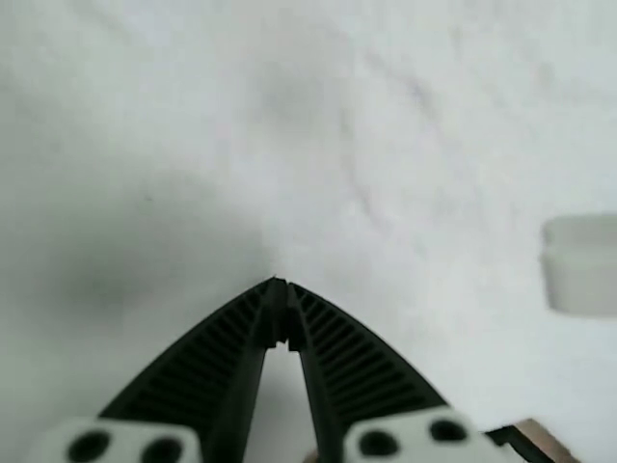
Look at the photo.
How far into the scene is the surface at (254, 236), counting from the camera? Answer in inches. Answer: 5
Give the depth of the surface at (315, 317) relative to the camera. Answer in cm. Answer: 11
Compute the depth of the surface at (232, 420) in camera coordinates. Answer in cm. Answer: 9
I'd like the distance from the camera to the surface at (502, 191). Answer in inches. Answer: 5
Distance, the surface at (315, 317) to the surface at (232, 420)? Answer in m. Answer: 0.03
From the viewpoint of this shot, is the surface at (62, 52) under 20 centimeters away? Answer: yes
